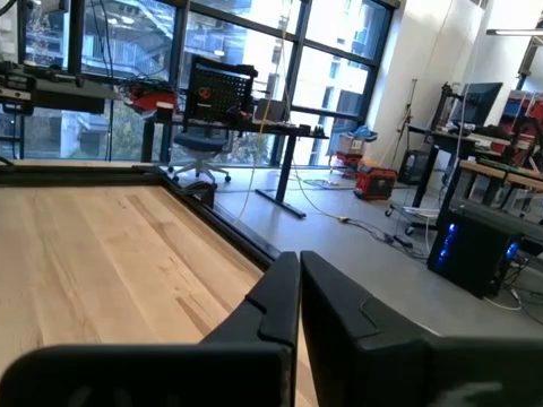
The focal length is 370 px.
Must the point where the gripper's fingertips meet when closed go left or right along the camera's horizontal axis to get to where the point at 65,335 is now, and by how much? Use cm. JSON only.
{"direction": "left", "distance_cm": 19.9}

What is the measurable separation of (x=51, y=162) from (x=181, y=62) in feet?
10.35

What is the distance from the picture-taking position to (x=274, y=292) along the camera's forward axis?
7.7 cm

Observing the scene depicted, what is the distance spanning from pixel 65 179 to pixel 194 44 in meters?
3.35

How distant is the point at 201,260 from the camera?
520 mm

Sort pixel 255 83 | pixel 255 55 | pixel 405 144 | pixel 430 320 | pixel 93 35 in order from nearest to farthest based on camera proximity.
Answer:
1. pixel 430 320
2. pixel 255 83
3. pixel 93 35
4. pixel 255 55
5. pixel 405 144

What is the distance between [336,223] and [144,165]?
2878 mm

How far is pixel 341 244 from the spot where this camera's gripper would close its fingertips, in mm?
3063

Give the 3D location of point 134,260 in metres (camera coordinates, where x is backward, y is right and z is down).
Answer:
(-0.482, -0.182, 0.076)

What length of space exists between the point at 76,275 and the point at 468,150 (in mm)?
3391

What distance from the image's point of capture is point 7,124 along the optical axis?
2952mm

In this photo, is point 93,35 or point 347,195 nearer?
point 93,35

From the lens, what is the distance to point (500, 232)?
2591 mm

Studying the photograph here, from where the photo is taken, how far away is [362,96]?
5.12m

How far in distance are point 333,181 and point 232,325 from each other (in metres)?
5.00

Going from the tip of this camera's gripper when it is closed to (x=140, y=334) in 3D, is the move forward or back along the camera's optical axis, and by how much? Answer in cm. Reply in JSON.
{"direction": "forward", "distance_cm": 24.4}

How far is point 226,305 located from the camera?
42.7 cm

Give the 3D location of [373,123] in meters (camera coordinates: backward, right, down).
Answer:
(-5.089, 1.410, -1.100)

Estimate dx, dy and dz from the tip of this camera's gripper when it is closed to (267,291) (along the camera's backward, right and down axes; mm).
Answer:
(31, -9, 0)

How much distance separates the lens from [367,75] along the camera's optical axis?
198.06 inches

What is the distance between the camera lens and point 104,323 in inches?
14.04

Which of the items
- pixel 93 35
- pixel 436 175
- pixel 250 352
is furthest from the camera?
pixel 436 175

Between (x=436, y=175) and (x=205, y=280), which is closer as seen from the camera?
(x=205, y=280)

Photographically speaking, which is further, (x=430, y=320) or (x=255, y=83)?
(x=255, y=83)

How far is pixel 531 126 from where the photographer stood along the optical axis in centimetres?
312.0

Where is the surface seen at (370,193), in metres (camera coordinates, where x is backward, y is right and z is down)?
(-4.635, 1.240, -0.121)

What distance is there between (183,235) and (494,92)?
3.81 meters
